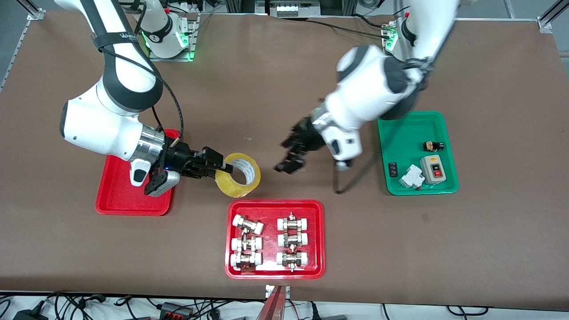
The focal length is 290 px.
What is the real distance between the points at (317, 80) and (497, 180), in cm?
79.4
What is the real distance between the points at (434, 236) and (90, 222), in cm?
122.5
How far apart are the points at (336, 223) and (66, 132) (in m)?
0.827
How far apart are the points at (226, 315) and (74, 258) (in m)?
0.566
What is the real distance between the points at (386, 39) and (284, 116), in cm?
57.5
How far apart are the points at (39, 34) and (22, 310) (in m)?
1.145
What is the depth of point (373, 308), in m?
0.956
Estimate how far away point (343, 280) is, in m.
0.979
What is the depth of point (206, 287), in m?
0.969
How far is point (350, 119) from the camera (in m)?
0.541
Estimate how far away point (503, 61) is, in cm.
125.9
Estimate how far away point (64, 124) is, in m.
0.527
